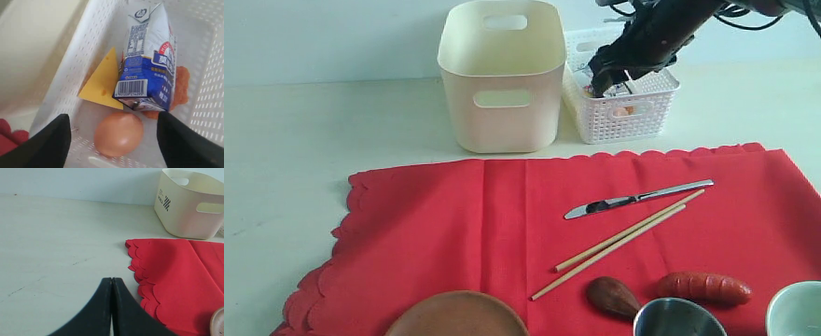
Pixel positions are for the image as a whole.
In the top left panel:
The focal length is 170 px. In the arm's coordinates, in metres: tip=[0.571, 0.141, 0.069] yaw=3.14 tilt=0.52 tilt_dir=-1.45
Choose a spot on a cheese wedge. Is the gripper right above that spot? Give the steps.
Cheese wedge: pixel (103, 81)
Where the gripper would land: (115, 119)
Error right in the image: about -0.014 m
Error up in the image: about 0.038 m
Image right, in the arm's axes = (cos(yaw), sin(yaw)) = (cos(3.14), sin(3.14)) = (-1.000, 0.002)
Image up, in the arm's axes = (-sin(yaw), cos(yaw)) = (-0.002, -1.000)
Move = error right * image right + error up * image up = -0.014 * (-1.000, 0.002) + 0.038 * (-0.002, -1.000) = (0.014, -0.038) m
Goal = tip + move = (0.571, 0.141) + (0.014, -0.038) = (0.585, 0.103) m
Distance to move = sqrt(0.014^2 + (-0.038)^2) = 0.040 m
Lined up (within 0.02 m)? 0.040 >= 0.02, so no
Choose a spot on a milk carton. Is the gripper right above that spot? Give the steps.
Milk carton: pixel (148, 59)
Where the gripper would land: (115, 119)
Error right in the image: about 0.030 m
Error up in the image: about 0.055 m
Image right, in the arm's axes = (cos(yaw), sin(yaw)) = (cos(3.14), sin(3.14)) = (-1.000, 0.002)
Image up, in the arm's axes = (-sin(yaw), cos(yaw)) = (-0.002, -1.000)
Move = error right * image right + error up * image up = 0.030 * (-1.000, 0.002) + 0.055 * (-0.002, -1.000) = (-0.030, -0.055) m
Goal = tip + move = (0.571, 0.141) + (-0.030, -0.055) = (0.541, 0.086) m
Distance to move = sqrt((-0.030)^2 + (-0.055)^2) = 0.063 m
Lined up (within 0.02 m)? 0.063 >= 0.02, so no
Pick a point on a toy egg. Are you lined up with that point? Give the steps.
Toy egg: pixel (119, 135)
Where the gripper would land: (115, 119)
Error right in the image: about 0.004 m
Error up in the image: about -0.015 m
Image right, in the arm's axes = (cos(yaw), sin(yaw)) = (cos(3.14), sin(3.14)) = (-1.000, 0.002)
Image up, in the arm's axes = (-sin(yaw), cos(yaw)) = (-0.002, -1.000)
Move = error right * image right + error up * image up = 0.004 * (-1.000, 0.002) + (-0.015) * (-0.002, -1.000) = (-0.004, 0.015) m
Goal = tip + move = (0.571, 0.141) + (-0.004, 0.015) = (0.567, 0.156) m
Distance to move = sqrt((-0.004)^2 + 0.015^2) = 0.016 m
Lined up (within 0.02 m)? 0.016 < 0.02, so yes
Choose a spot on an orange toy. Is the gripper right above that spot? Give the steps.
Orange toy: pixel (180, 88)
Where the gripper would land: (115, 119)
Error right in the image: about 0.071 m
Error up in the image: about 0.034 m
Image right, in the arm's axes = (cos(yaw), sin(yaw)) = (cos(3.14), sin(3.14)) = (-1.000, 0.002)
Image up, in the arm's axes = (-sin(yaw), cos(yaw)) = (-0.002, -1.000)
Move = error right * image right + error up * image up = 0.071 * (-1.000, 0.002) + 0.034 * (-0.002, -1.000) = (-0.071, -0.034) m
Goal = tip + move = (0.571, 0.141) + (-0.071, -0.034) = (0.500, 0.107) m
Distance to move = sqrt((-0.071)^2 + (-0.034)^2) = 0.079 m
Lined up (within 0.02 m)? 0.079 >= 0.02, so no
